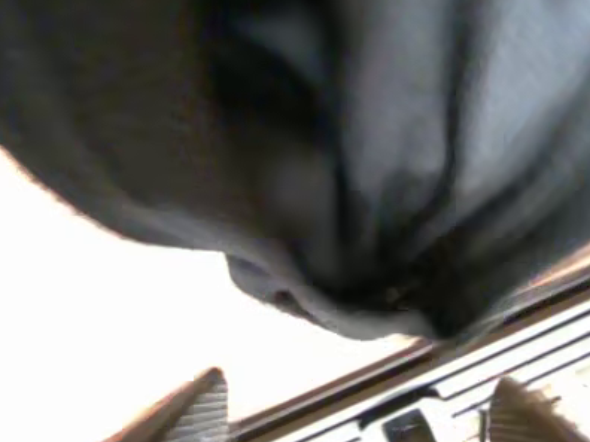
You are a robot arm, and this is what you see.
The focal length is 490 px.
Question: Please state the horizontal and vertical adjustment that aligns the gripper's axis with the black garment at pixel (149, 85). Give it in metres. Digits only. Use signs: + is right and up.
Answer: -0.049, +0.051

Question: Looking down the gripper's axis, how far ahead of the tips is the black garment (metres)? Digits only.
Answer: 0.044

